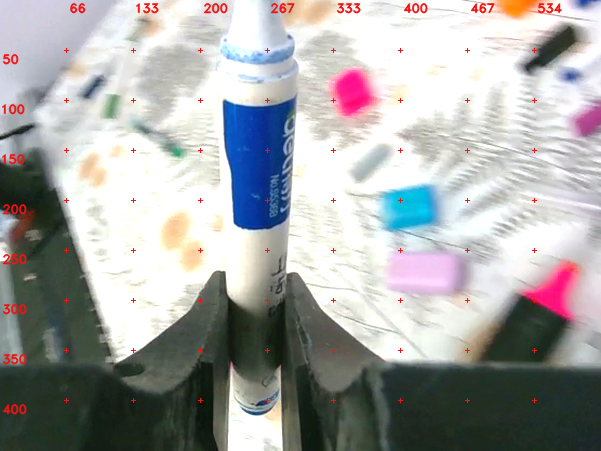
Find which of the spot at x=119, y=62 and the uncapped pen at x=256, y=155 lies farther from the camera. spot at x=119, y=62
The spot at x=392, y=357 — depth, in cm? 27.6
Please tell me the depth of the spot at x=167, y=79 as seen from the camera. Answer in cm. 53.2
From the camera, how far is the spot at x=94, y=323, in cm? 43.8
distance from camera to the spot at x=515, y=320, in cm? 23.5
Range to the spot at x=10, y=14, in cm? 71.8
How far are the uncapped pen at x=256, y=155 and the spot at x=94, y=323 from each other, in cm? 41.4
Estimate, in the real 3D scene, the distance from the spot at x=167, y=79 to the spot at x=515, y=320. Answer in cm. 44.9
